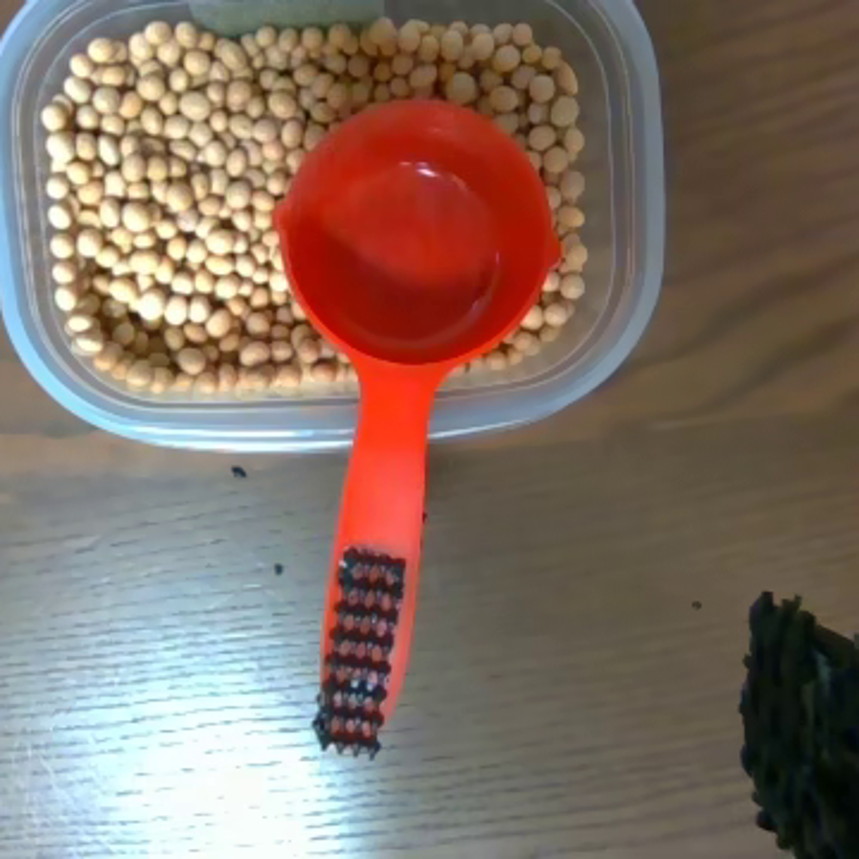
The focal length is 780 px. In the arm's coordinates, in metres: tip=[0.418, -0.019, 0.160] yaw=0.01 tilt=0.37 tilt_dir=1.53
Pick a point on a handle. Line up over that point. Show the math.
Handle: at (382, 480)
Spot straight below the gripper: (326, 550)
Offset right in the image ≈ 0.013 m
Offset up in the image ≈ 0.018 m
Image right, in the arm's axes = (cos(yaw), sin(yaw)) = (cos(0.01), sin(0.01)) = (1.000, 0.010)
Image up, in the arm's axes = (-sin(yaw), cos(yaw)) = (-0.010, 1.000)
Move = offset right × image right + offset up × image up = 0.013 × (1.000, 0.010) + 0.018 × (-0.010, 1.000) = (0.013, 0.018) m
New position = tip + move = (0.418, -0.019) + (0.013, 0.018) = (0.431, -0.001) m
Length of the move = √(0.013² + 0.018²) = 0.022 m
Already lined up (within 0.02 m)? 0.022 ≥ 0.02, so no
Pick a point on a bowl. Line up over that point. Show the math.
Bowl: at (490, 402)
Spot straight below the gripper: (326, 550)
Offset right in the image ≈ 0.041 m
Offset up in the image ≈ 0.036 m
Image right, in the arm's axes = (cos(yaw), sin(yaw)) = (cos(0.01), sin(0.01)) = (1.000, 0.010)
Image up, in the arm's axes = (-sin(yaw), cos(yaw)) = (-0.010, 1.000)
Move = offset right × image right + offset up × image up = 0.041 × (1.000, 0.010) + 0.036 × (-0.010, 1.000) = (0.041, 0.036) m
New position = tip + move = (0.418, -0.019) + (0.041, 0.036) = (0.459, 0.017) m
Length of the move = √(0.041² + 0.036²) = 0.055 m
Already lined up (within 0.02 m)? 0.055 ≥ 0.02, so no
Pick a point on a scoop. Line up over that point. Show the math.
Scoop: at (421, 251)
Spot straight below the gripper: (326, 550)
Offset right in the image ≈ 0.024 m
Offset up in the image ≈ 0.074 m
Image right, in the arm's axes = (cos(yaw), sin(yaw)) = (cos(0.01), sin(0.01)) = (1.000, 0.010)
Image up, in the arm's axes = (-sin(yaw), cos(yaw)) = (-0.010, 1.000)
Move = offset right × image right + offset up × image up = 0.024 × (1.000, 0.010) + 0.074 × (-0.010, 1.000) = (0.023, 0.074) m
New position = tip + move = (0.418, -0.019) + (0.023, 0.074) = (0.441, 0.055) m
Length of the move = √(0.023² + 0.074²) = 0.077 m
Already lined up (within 0.02 m)? 0.077 ≥ 0.02, so no
